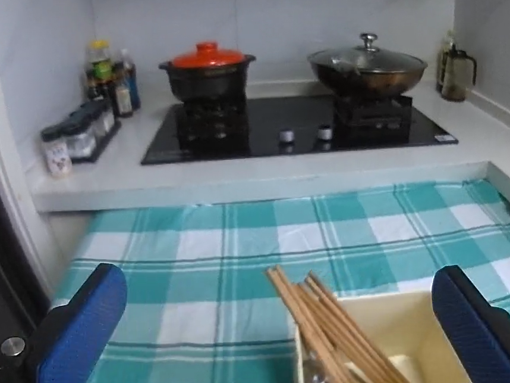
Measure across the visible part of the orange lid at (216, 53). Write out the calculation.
Physical size ≈ 16.6 cm
Edges: (176, 57), (240, 52)
Size in pixels = √((240 - 176)² + (57 - 52)²) = 64 px
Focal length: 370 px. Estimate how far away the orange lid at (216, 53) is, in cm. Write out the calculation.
Distance from the camera = focal length · physical size / size in pixels = 370 · 16.6 / 64 = 96.0 cm
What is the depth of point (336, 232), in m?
0.64
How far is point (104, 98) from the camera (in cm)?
94.8
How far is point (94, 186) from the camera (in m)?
0.70
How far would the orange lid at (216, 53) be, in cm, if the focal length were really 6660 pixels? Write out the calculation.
Distance from the camera = focal length · physical size / size in pixels = 6660 · 16.6 / 64 = 1727.4 cm
